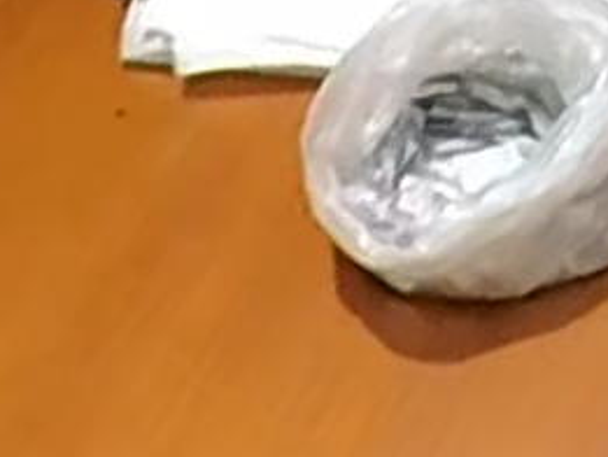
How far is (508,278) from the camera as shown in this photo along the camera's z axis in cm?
82.4

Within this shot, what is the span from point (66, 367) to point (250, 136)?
0.579 ft

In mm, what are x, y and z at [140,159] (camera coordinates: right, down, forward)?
(-93, -39, 969)

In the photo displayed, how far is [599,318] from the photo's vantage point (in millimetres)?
823

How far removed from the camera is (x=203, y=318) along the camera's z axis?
0.864 meters

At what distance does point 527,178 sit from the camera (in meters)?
0.784

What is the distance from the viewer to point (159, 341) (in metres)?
0.861

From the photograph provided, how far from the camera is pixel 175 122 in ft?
3.222

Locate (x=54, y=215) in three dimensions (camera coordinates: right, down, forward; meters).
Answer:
(-0.138, -0.007, 0.943)

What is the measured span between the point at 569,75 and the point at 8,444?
0.336 m

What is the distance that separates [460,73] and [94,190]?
0.726 ft

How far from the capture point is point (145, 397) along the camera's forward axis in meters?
0.838

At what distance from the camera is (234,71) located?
3.264 ft

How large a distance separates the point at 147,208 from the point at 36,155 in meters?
0.096

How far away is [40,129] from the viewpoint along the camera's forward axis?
1008mm

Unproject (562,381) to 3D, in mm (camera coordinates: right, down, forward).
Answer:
(123, 73, 787)
